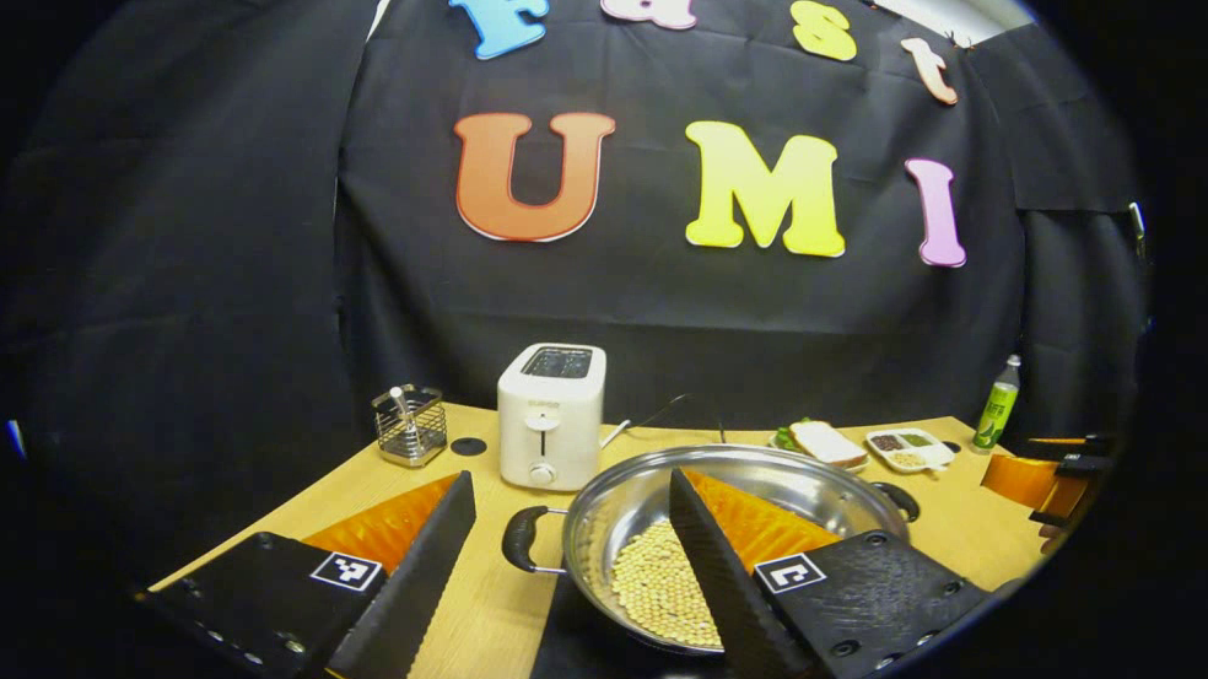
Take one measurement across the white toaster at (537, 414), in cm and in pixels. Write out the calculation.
True size ≈ 11.8 cm
Edge pixels: (499, 412), (602, 419)
Size in the image = sqrt((602 - 499)^2 + (419 - 412)^2) = 103 px
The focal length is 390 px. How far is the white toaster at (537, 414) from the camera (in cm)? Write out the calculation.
Depth = focal length * true size / size in the image = 390 * 11.8 / 103 = 44.7 cm
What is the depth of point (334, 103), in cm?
63.0
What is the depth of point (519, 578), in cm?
28.0
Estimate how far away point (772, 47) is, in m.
0.655
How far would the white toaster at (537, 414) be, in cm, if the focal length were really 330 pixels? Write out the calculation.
Depth = focal length * true size / size in the image = 330 * 11.8 / 103 = 37.8 cm
